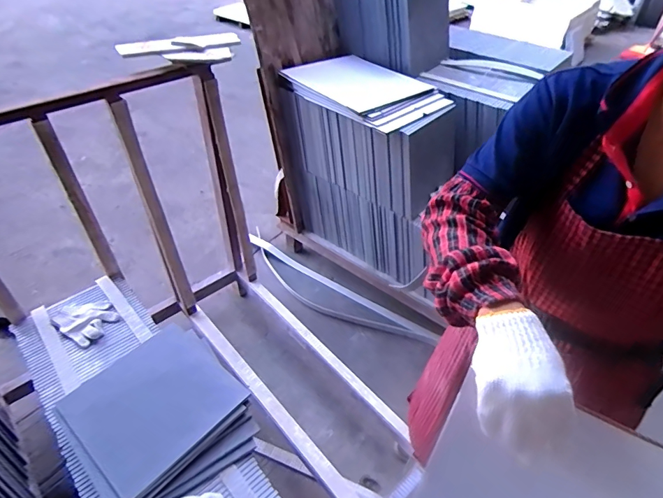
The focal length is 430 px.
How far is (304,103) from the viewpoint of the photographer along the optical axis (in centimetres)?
151.7

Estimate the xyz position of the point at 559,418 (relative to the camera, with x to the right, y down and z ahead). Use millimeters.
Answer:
(219, 162, 408)

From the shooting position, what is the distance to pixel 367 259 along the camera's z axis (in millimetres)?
1728

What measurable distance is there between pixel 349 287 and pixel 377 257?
0.266 m

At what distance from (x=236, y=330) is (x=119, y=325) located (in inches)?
24.32

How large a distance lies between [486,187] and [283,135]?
4.032 feet

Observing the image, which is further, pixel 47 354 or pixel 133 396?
pixel 47 354

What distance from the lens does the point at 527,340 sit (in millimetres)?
422

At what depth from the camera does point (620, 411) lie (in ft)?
2.438

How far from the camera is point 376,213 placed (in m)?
1.604

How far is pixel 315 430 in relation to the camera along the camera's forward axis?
1.452 meters

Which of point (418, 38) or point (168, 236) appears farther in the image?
point (418, 38)

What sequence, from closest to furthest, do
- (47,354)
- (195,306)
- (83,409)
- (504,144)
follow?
(504,144), (83,409), (47,354), (195,306)

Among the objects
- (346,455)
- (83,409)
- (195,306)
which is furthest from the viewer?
(195,306)

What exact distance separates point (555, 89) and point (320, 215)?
1.308 metres

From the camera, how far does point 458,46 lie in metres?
1.884

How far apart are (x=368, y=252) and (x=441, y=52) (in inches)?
35.74

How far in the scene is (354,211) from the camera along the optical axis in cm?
167.8

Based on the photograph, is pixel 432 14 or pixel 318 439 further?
pixel 432 14

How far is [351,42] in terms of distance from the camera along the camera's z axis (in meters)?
1.725

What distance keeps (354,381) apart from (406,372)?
0.337m

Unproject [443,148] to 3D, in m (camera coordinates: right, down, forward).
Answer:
(0.406, -0.362, 1.540)

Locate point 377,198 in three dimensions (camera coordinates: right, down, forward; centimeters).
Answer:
(16.9, -18.6, 156.4)
